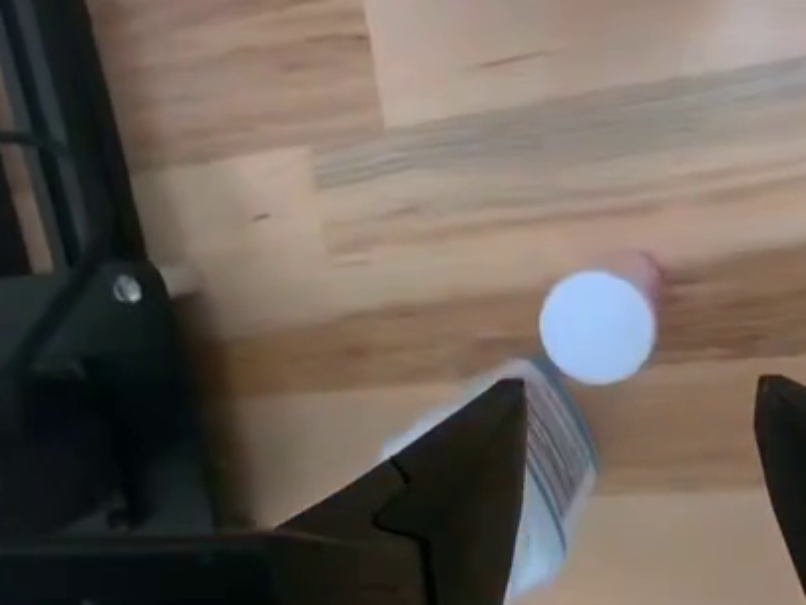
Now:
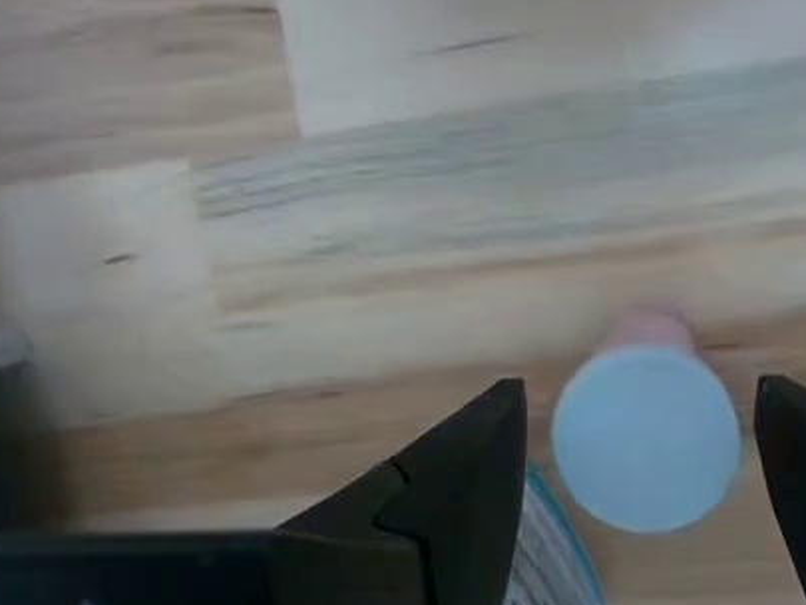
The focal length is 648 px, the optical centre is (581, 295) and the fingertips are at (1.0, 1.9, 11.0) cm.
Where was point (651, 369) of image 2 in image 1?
[599, 284]
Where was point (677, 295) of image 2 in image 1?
[651, 243]
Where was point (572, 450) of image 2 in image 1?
[552, 331]
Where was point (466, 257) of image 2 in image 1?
[504, 215]
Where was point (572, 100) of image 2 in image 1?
[587, 99]
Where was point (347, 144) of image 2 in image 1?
[419, 134]
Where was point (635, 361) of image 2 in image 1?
[589, 279]
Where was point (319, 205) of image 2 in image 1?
[399, 179]
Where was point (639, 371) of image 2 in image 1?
[592, 285]
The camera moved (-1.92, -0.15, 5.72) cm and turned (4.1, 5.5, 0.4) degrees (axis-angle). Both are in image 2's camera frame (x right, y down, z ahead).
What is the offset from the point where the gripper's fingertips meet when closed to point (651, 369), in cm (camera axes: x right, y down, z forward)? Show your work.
Same point in image 1: (599, 284)
Lens distortion: small
With the camera's turn undone = (599, 284) rotated by (-4.1, -5.5, -0.4) degrees = (537, 331)
Shift in x = 537 - 651 = -114 px
Pixels from centre = 537 - 581 = -44 px
Depth = (focal length × move right - pixels from centre × move ahead) / shift = (648 × (-1.92) - (-44) × 5.72) / (-114) = (-1244.16 - (-251.68)) / (-114) = -992.48 / (-114) = 8.7 cm
Right of the camera = (x - centre x) × depth / focal length = (651 - 581) × 8.7 / 648 = 0.9 cm
Down from the camera = (y - centre y) × depth / focal length = (369 - 295) × 8.7 / 648 = 1.0 cm
Offset = (right, down, depth) - fingertips = (0.9, 1.0, 8.7) - (1.0, 1.9, 11.0) = (-0.1, -0.9, -2.3) cm
Would the fingertips close on that exact spot? maybe
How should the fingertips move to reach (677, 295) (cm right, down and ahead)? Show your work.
Same point in image 1: (651, 243)
Lens distortion: small
With the camera's turn undone = (651, 243) rotated by (-4.1, -5.5, -0.4) degrees = (588, 289)
Shift in x = 588 - 677 = -89 px
Pixels from centre = 588 - 581 = 7 px
Depth = (focal length × move right - pixels from centre × move ahead) / shift = (648 × (-1.92) - 7 × 5.72) / (-89) = (-1244.16 - 40.04) / (-89) = -1284.2 / (-89) = 14.4 cm
Right of the camera = (x - centre x) × depth / focal length = (677 - 581) × 14.4 / 648 = 2.1 cm
Down from the camera = (y - centre y) × depth / focal length = (295 - 295) × 14.4 / 648 = 0.0 cm
Offset = (right, down, depth) - fingertips = (2.1, 0.0, 14.4) - (1.0, 1.9, 11.0) = (1.1, -1.9, 3.4) cm
Would the fingertips close on that exact spot? no
